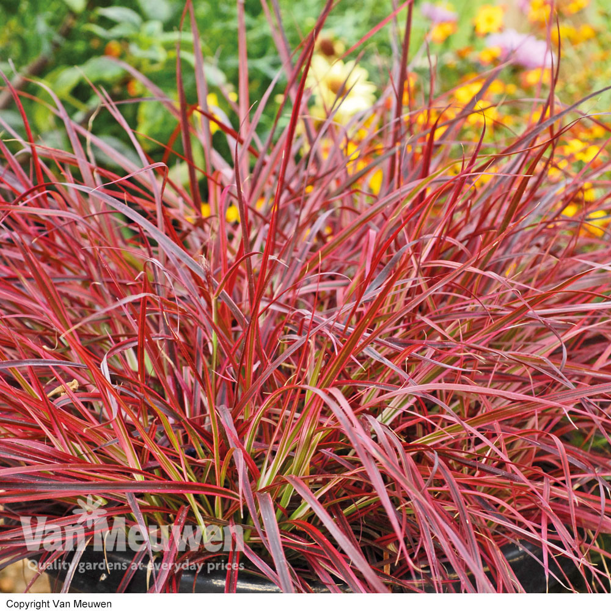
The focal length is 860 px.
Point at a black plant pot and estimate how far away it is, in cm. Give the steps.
Pixel: (252, 583)
Endpoints: (51, 575), (575, 572)
Size in pixels = √((575 - 51)² + (575 - 572)²) = 524 px
Actual size ≈ 30.6 cm
Distance = focal length · actual size / size in pixels = 860 · 30.6 / 524 = 50.2 cm
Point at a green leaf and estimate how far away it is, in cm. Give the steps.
Pixel: (121, 15)
Endpoints: (98, 9), (142, 20)
Size in pixels = √((142 - 98)² + (20 - 9)²) = 45 px
Actual size ≈ 4.5 cm
Distance = focal length · actual size / size in pixels = 860 · 4.5 / 45 = 86.0 cm
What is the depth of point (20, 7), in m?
0.87
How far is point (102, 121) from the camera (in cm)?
89.7
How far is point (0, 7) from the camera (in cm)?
86.7
